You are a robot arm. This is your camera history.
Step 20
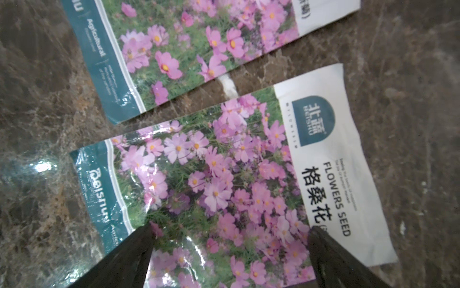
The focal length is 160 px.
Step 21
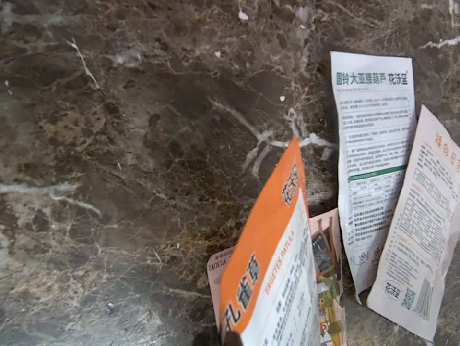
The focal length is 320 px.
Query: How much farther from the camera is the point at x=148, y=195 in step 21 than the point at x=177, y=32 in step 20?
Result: 8.2 centimeters
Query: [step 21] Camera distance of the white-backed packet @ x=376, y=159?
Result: 26.6 centimeters
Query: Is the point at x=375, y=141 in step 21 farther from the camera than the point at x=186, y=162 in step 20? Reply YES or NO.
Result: YES
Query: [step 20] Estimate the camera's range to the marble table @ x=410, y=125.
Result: 9.7 centimeters
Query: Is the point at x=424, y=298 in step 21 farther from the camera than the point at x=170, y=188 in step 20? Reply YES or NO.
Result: YES
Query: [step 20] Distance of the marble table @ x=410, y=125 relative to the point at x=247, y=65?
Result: 10.5 centimeters
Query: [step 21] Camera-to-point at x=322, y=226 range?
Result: 24.0 centimeters
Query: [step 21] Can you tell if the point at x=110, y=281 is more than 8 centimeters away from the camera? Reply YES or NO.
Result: YES
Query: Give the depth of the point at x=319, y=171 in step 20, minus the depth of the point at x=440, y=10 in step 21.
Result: -21.9 centimeters
